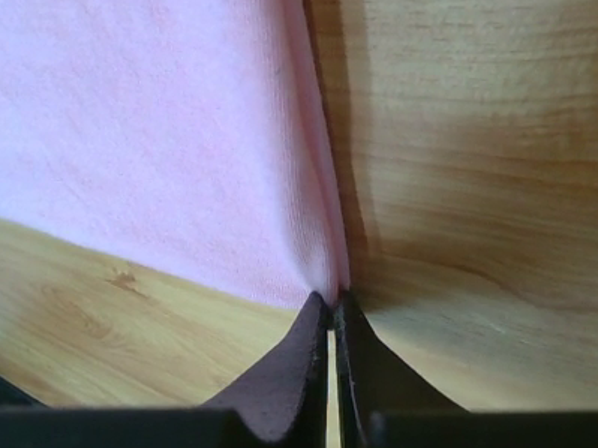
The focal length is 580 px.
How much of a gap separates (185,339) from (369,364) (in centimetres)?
14.2

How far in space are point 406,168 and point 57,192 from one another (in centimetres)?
13.3

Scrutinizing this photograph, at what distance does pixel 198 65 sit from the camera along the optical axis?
11.9 centimetres

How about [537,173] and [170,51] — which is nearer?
[537,173]

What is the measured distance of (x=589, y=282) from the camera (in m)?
0.101

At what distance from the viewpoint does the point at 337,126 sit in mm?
115

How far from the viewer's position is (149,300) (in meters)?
0.222

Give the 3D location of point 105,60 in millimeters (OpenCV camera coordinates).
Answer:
(-45, -38, 138)

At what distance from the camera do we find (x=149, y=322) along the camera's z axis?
0.235 m

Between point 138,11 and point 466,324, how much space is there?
0.316 ft

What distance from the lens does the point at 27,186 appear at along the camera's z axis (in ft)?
0.688

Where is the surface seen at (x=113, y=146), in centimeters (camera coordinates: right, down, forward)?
(-5.0, -2.1, 15.9)

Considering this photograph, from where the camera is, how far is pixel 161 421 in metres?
0.034

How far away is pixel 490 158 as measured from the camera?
0.098 m

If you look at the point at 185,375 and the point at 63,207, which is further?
the point at 185,375

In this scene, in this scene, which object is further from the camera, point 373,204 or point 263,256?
point 263,256

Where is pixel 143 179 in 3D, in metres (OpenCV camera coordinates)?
(-0.042, -0.012, 0.160)

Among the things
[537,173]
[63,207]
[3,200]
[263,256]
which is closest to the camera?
[537,173]

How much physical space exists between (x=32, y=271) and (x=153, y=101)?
18.3 cm

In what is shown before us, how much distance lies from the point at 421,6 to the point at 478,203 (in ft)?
0.121

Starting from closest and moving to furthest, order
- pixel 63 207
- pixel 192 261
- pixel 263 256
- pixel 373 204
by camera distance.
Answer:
pixel 373 204
pixel 263 256
pixel 192 261
pixel 63 207

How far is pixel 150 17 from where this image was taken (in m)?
0.120

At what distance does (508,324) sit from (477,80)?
5.4 cm
